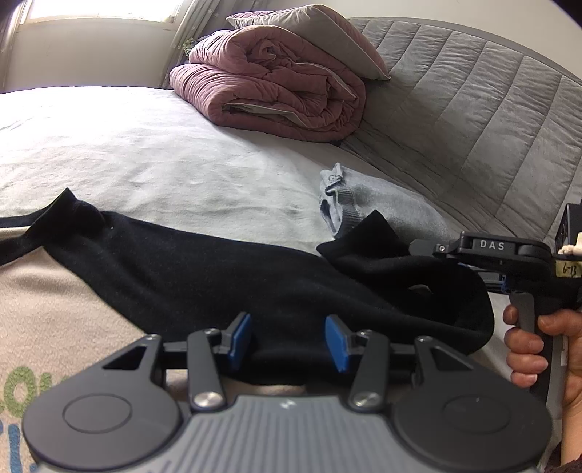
### Estimate how far from the lens pixel x=177, y=145 is. Report lengths in centimetres. Leave out the unit.
37.3

### closer one? pixel x=77, y=310 / pixel x=367, y=127
pixel x=77, y=310

### Pixel x=268, y=153 is how far from the camera? Report lengths in centimetres. Leave out the unit.
49.5

### Along the viewing direction, how far away is pixel x=448, y=132? Report lengths in centimetres. Leave out the unit.
59.7

### How much distance separates the camera from pixel x=250, y=398? Report lengths in centimetres. Leave out the unit.
6.1

### Camera-to-pixel x=79, y=122 range? Report lengths in centimetres. Leave out the unit.
35.3

### Kindly provide the distance between pixel x=177, y=145 and pixel x=448, y=132. Report lengths in centimetres. Leave out the unit.
67.6

